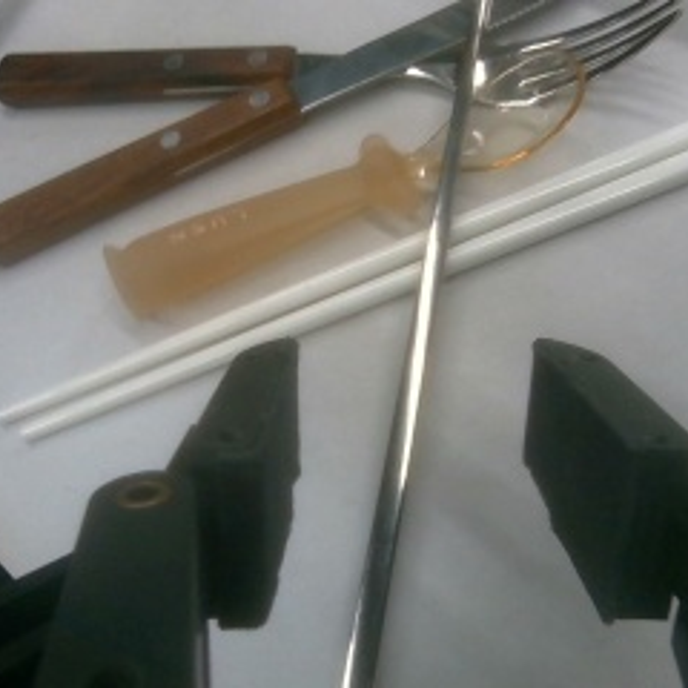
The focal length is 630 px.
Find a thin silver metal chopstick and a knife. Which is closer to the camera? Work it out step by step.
Thin silver metal chopstick: pixel (394, 483), depth ≈ 13.9 cm
Knife: pixel (27, 222), depth ≈ 17.1 cm
Depths: 13.9 < 17.1
Closer: thin silver metal chopstick
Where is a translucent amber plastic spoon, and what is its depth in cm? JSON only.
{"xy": [196, 253], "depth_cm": 15.1}
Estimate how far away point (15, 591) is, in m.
0.062
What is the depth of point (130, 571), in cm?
5.6
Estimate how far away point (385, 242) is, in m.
0.164
